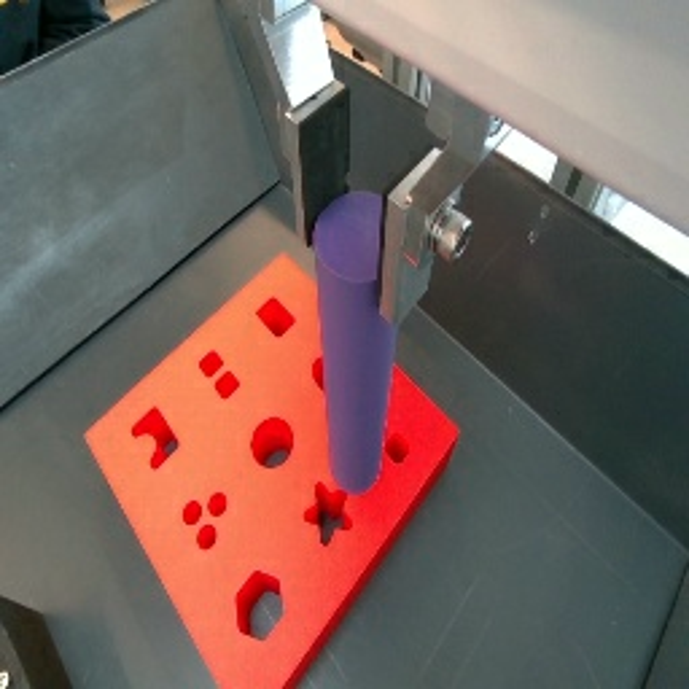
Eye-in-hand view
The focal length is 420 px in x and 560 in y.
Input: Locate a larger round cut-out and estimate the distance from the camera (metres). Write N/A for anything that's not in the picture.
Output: (x=273, y=440), 0.374 meters
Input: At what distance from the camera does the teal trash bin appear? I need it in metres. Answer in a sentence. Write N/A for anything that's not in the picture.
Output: N/A
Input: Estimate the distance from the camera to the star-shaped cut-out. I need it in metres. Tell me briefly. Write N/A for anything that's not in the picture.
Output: Around 0.347 meters.
